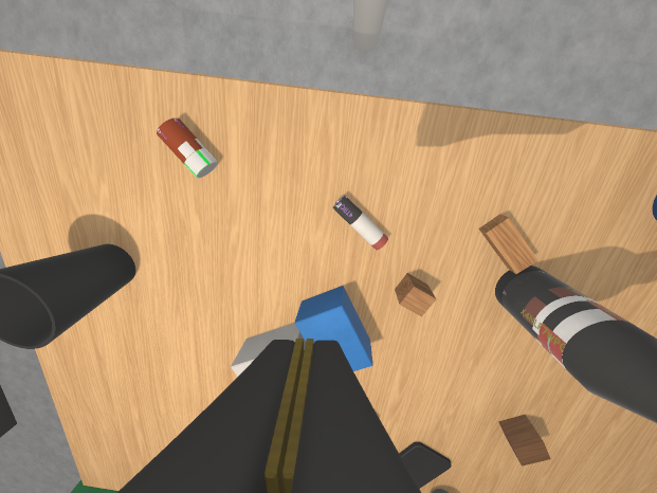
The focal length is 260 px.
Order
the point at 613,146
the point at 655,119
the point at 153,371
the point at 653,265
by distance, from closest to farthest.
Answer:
the point at 613,146, the point at 653,265, the point at 153,371, the point at 655,119

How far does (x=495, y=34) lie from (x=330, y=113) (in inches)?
39.27

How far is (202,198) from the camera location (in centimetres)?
28.2

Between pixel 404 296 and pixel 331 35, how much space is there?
0.992 meters

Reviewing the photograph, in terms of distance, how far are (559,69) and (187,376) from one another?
53.15 inches

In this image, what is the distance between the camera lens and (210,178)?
27.4cm

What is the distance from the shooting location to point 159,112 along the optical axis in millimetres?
256

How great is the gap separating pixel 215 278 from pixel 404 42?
1.002 meters

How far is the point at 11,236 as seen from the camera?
317 millimetres

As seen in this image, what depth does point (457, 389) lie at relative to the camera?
13.53 inches

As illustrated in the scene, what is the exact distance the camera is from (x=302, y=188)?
0.270 meters

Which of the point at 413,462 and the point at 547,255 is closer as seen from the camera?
the point at 547,255

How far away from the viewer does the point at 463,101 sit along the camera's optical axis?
36.22 inches

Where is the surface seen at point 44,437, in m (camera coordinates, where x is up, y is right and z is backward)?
(-1.312, -1.945, -1.772)

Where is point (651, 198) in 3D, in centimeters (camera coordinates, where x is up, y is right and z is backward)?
(4.6, 31.2, -24.7)

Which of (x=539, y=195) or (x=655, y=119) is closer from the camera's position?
(x=539, y=195)

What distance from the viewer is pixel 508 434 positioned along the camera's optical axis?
33.9 centimetres

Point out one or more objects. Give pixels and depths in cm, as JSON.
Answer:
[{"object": "cup", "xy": [57, 290], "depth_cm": 22.7}, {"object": "cube", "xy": [524, 440], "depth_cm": 32.5}, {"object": "bottle", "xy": [591, 343], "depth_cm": 17.9}, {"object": "battery", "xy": [360, 222], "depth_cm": 25.9}, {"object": "block", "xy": [415, 294], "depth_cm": 26.5}]
